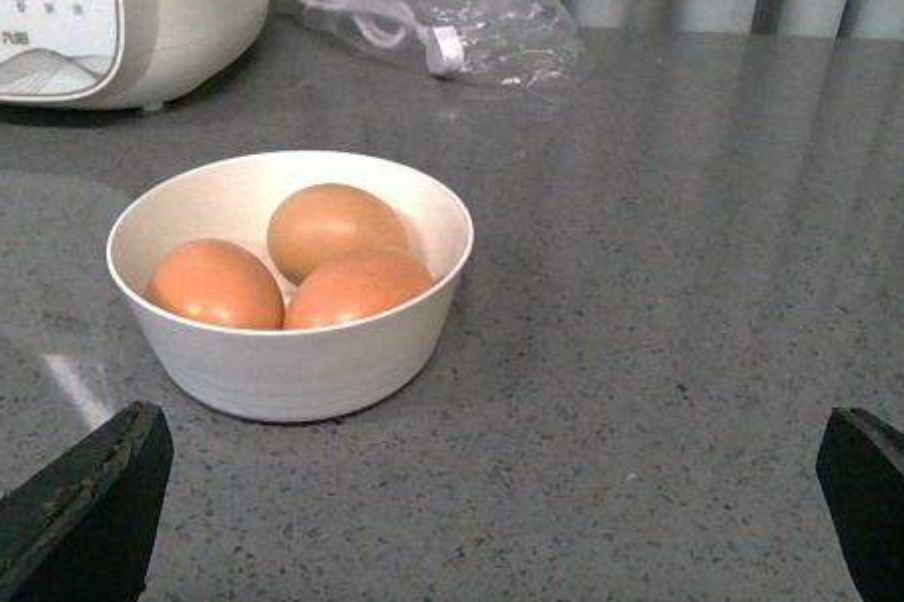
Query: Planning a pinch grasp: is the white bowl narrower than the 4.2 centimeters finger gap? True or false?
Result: false
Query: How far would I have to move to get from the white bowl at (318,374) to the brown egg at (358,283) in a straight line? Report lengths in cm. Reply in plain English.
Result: distance from the white bowl at (318,374) to the brown egg at (358,283) is roughly 3.1 centimeters
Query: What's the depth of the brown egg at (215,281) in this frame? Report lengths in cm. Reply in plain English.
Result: Measured from the camera, the brown egg at (215,281) is 24.7 centimeters away.
